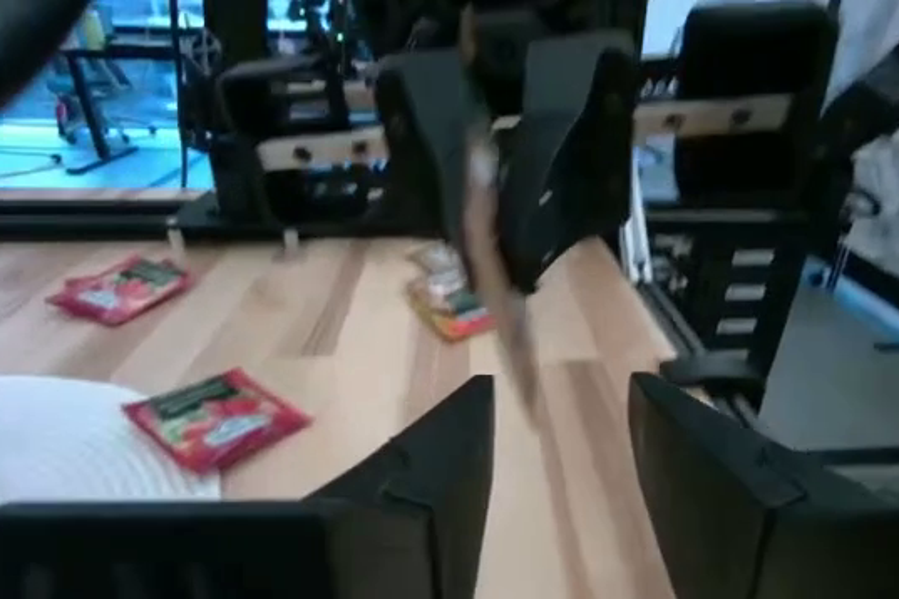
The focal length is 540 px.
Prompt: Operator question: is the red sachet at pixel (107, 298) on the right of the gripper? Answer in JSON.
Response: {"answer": false}

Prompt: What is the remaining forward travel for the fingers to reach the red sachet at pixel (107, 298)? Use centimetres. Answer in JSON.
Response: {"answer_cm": 28.2}

